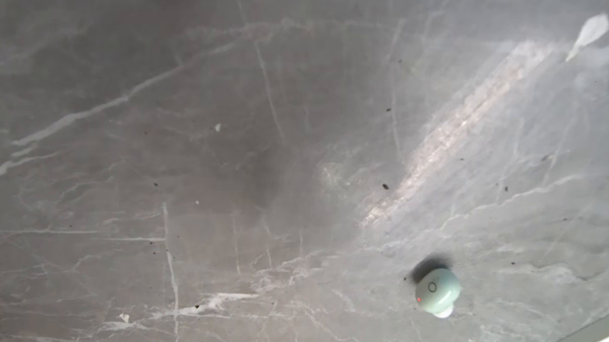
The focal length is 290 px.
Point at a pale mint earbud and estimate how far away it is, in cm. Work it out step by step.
Pixel: (439, 287)
Edges: (428, 312), (446, 269)
Size in the image = sqrt((446 - 428)^2 + (312 - 269)^2) = 47 px
True size: about 2.1 cm
Depth = focal length * true size / size in the image = 290 * 2.1 / 47 = 13.0 cm
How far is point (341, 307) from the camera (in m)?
0.158
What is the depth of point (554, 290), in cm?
14.3
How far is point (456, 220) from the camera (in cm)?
12.6
